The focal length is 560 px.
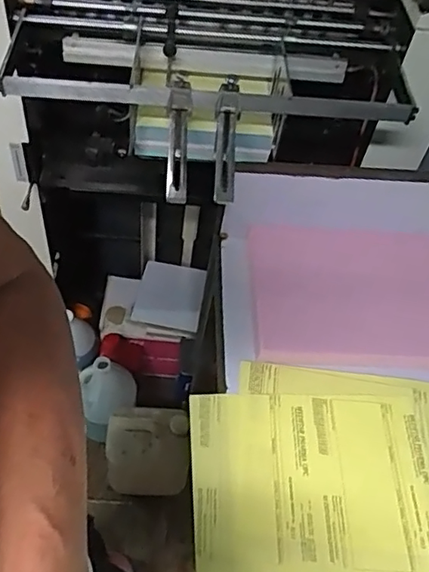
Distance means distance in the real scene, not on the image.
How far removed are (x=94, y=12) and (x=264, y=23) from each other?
0.287m

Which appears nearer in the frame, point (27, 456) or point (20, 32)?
point (27, 456)

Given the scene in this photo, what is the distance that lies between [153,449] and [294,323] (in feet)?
2.051

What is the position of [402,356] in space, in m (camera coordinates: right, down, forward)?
(0.242, 0.093, 0.738)

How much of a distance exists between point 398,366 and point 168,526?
831mm

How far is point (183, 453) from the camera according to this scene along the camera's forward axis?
121.1 centimetres

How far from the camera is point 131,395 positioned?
1301mm

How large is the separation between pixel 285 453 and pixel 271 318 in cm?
17.3

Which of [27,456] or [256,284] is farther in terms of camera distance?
[256,284]

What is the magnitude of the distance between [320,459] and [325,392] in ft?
0.291

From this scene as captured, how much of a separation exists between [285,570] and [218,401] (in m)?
0.201

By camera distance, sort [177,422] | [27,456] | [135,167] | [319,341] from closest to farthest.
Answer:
[27,456], [319,341], [135,167], [177,422]

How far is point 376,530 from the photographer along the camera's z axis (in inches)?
24.03

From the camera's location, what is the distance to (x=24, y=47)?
907 mm

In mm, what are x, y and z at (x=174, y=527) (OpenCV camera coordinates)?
(-98, 583, 1323)

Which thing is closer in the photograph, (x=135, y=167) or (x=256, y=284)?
(x=256, y=284)

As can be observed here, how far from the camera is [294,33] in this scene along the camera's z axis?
0.970 metres

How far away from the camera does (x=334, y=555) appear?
1.925 ft

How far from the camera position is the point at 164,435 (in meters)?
1.192

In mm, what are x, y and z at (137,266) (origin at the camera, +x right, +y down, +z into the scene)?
(-218, -54, 1549)

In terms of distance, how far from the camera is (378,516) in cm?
62.1

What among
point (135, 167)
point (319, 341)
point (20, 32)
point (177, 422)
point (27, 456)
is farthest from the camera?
point (177, 422)

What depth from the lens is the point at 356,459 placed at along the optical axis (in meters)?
0.660
